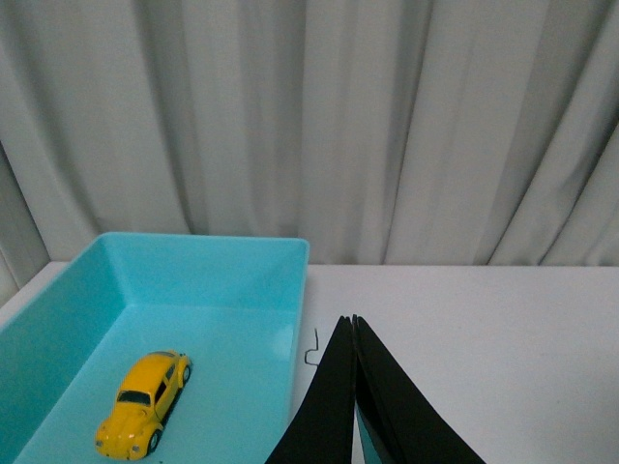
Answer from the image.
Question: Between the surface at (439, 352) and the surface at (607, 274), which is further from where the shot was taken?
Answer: the surface at (607, 274)

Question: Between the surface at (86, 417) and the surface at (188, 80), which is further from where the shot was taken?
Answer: the surface at (188, 80)

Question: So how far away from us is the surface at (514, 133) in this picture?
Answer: 450 mm

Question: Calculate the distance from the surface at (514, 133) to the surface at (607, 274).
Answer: 287 mm

